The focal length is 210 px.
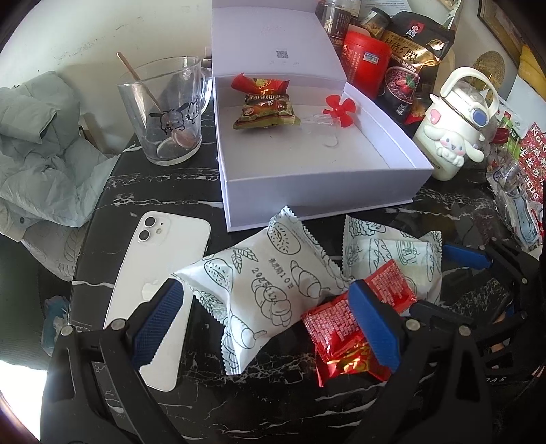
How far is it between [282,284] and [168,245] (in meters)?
0.10

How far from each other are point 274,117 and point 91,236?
0.818ft

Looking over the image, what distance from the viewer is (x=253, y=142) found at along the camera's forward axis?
245 millimetres

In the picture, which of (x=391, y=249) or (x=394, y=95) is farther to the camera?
(x=394, y=95)

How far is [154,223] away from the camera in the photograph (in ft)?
0.55

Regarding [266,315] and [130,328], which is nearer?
[130,328]

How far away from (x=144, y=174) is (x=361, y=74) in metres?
0.42

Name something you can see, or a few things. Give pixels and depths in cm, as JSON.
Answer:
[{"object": "white bread packet", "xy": [263, 283], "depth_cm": 11.0}]

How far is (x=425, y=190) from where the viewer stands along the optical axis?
0.24 m

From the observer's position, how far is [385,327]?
67mm

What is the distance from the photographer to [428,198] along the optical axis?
23.0 cm

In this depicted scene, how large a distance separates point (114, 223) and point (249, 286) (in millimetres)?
162

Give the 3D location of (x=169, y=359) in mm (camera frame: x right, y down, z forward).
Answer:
(-68, 98, 112)

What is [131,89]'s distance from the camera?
0.414 feet

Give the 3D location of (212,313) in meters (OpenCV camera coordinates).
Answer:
(-0.035, 0.062, 0.125)

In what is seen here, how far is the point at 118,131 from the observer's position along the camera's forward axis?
0.60 metres

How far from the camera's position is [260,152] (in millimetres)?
236

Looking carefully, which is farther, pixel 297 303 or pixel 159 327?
pixel 297 303
